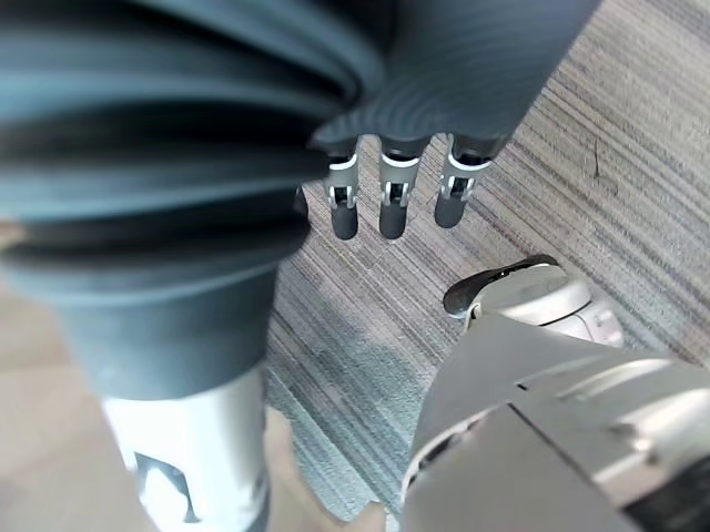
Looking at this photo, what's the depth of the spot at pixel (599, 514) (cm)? 9.0 cm.
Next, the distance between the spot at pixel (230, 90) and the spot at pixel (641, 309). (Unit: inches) 24.5 in.
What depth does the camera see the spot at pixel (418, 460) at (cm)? 14.4 cm.
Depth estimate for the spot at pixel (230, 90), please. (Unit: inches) 1.9 in.
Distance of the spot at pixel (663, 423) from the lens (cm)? 10.3 cm.
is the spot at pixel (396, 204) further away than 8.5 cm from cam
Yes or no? Yes.
